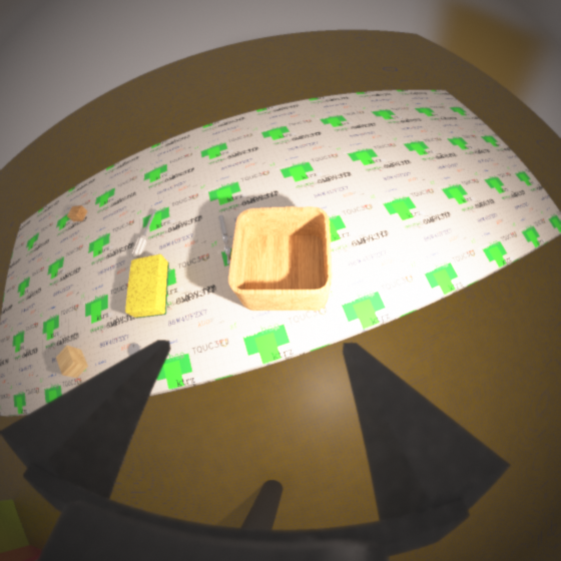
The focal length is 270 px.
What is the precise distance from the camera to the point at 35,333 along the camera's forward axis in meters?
0.435

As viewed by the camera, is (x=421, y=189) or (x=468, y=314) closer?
(x=421, y=189)

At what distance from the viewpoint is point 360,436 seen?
0.964 metres

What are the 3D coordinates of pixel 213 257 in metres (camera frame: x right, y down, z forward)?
(-0.118, -0.040, 0.460)

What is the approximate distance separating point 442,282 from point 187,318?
1.430ft

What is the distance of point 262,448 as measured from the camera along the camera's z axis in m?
0.982

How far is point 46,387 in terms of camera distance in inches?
15.01

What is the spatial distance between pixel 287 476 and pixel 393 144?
1244 mm

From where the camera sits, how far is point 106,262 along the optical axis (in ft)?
1.591

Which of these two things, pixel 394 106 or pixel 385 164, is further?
pixel 394 106

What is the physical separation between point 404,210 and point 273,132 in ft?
1.211

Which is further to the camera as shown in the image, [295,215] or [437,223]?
[437,223]

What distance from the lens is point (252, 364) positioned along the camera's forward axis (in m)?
0.380

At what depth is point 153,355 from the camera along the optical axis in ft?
0.335

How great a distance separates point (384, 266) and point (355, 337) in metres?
0.789

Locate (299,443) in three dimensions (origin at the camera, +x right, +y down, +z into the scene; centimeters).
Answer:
(7.8, 68.8, 97.9)

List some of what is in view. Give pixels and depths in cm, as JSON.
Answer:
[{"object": "cube", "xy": [71, 362], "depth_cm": 35.9}, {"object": "screwdriver", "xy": [142, 240], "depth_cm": 47.5}, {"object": "sponge", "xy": [147, 287], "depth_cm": 40.9}, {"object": "block", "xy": [77, 213], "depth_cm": 53.0}, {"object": "bin", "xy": [282, 259], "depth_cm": 44.1}, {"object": "key", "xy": [133, 348], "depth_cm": 40.1}]

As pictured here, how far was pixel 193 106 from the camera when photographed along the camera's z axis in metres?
2.121
